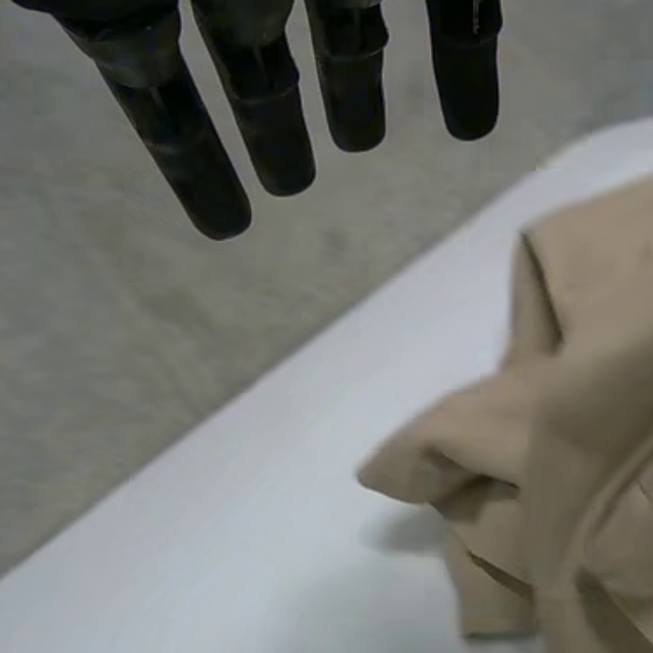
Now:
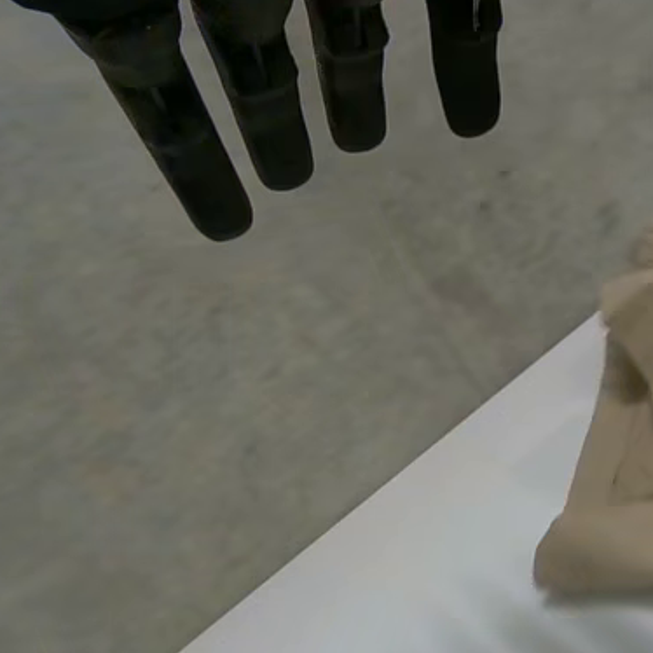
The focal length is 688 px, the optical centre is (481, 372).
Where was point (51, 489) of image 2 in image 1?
out of view
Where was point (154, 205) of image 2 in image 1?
out of view
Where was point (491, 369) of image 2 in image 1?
[209, 391]
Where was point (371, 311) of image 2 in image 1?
[71, 331]
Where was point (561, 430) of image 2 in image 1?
[271, 462]
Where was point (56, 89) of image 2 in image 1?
out of view
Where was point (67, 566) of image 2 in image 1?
out of view
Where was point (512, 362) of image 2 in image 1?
[232, 383]
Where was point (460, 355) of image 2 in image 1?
[175, 377]
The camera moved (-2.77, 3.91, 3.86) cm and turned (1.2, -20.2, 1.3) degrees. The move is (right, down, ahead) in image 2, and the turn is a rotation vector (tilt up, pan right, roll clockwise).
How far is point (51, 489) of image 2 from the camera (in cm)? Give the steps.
Same point in image 1: out of view, so can't triangulate
Depth: about 53.7 cm
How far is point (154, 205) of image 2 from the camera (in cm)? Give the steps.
Same point in image 1: out of view, so can't triangulate
Depth: about 55.6 cm
